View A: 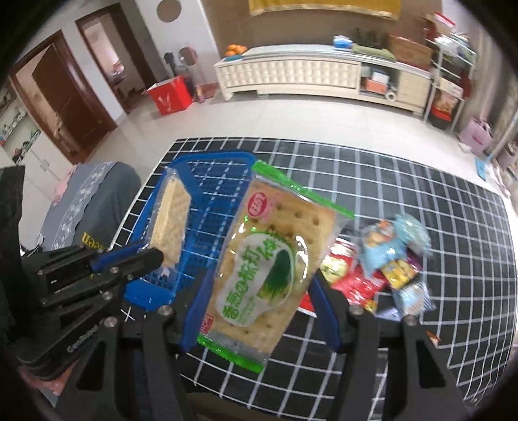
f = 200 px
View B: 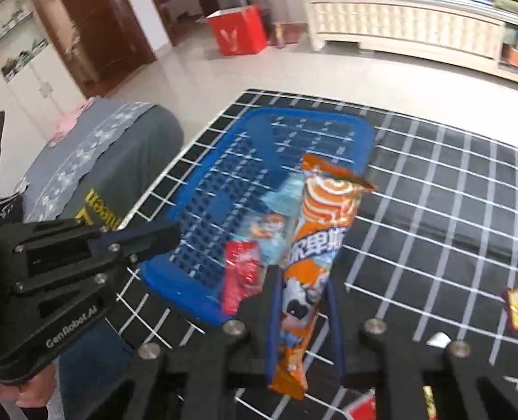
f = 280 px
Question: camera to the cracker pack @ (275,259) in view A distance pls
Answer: 0.110 m

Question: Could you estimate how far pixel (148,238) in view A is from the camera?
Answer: 0.156 m

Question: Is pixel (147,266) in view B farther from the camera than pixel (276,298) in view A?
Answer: yes

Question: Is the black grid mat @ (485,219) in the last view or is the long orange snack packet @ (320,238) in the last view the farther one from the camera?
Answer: the black grid mat

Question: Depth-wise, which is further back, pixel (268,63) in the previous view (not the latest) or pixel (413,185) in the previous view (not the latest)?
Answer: pixel (268,63) in the previous view (not the latest)

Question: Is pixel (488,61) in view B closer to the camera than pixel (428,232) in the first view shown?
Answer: no

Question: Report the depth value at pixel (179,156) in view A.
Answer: 0.542 m

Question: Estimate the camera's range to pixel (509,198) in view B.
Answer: 0.290 m

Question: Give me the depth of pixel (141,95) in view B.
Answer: 2.087 m

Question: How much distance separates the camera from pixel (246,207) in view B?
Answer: 0.399 m

